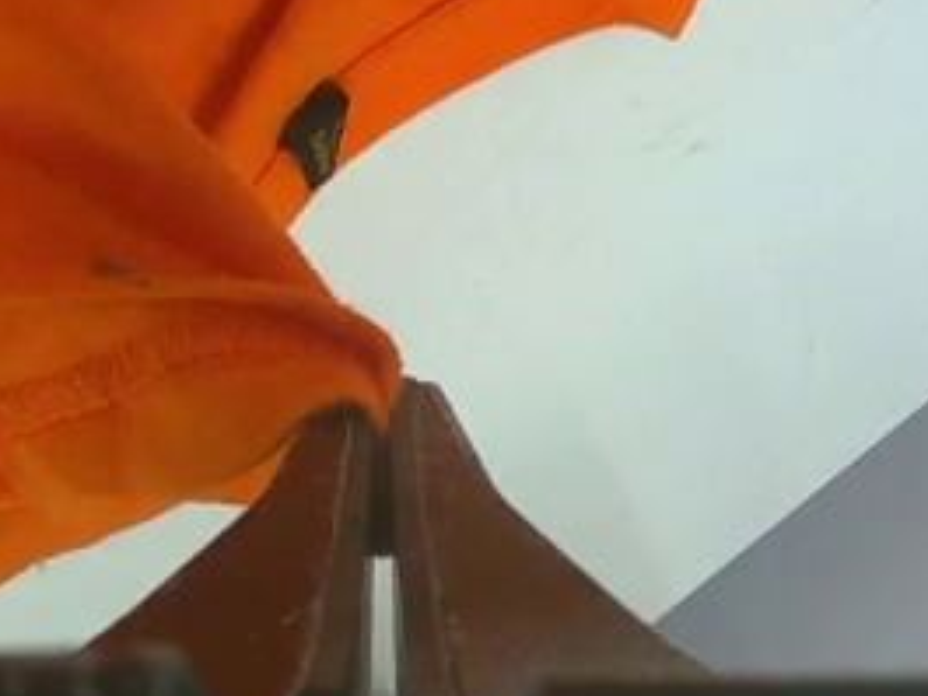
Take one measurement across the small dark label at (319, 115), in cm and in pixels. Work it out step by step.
True size ≈ 1.9 cm
Edge pixels: (302, 168), (330, 82)
Apparent size = sqrt((330 - 302)^2 + (168 - 82)^2) = 90 px
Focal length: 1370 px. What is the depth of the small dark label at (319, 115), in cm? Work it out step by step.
Depth = focal length * true size / apparent size = 1370 * 1.9 / 90 = 28.9 cm
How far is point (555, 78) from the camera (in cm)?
32.4
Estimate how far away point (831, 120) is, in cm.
38.2
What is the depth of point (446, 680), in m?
0.073
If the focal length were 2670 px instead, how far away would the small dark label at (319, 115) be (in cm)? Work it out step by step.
Depth = focal length * true size / apparent size = 2670 * 1.9 / 90 = 56.4 cm
